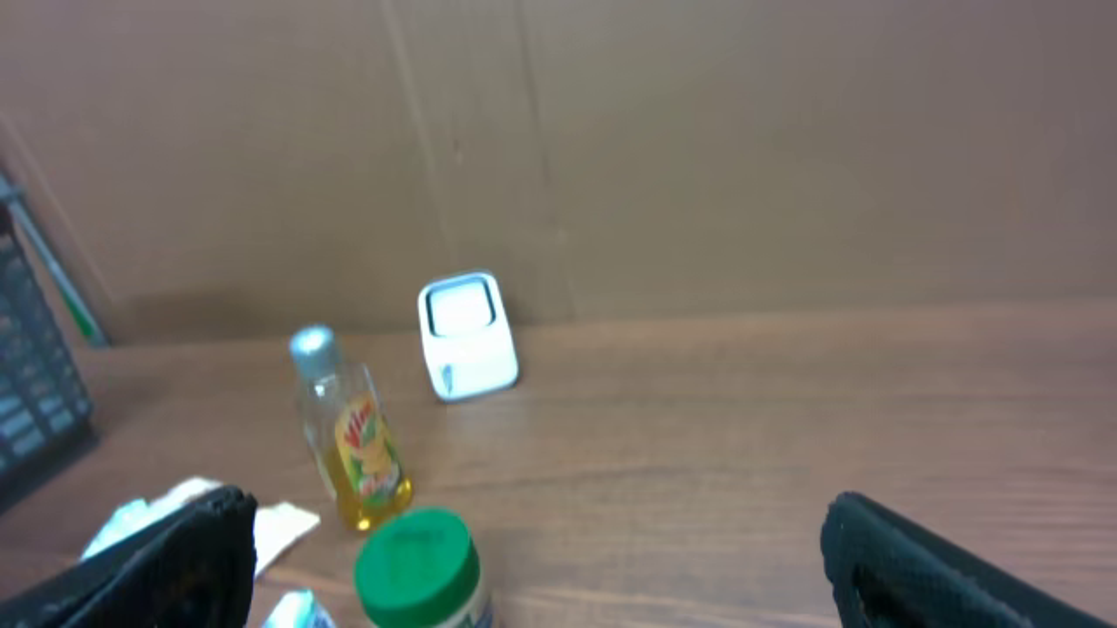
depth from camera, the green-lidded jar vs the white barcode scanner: closer
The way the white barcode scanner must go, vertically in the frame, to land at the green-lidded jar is down.
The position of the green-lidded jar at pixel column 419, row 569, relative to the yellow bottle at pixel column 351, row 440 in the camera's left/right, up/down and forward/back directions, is 76 mm right, 43 mm down and 113 mm back.
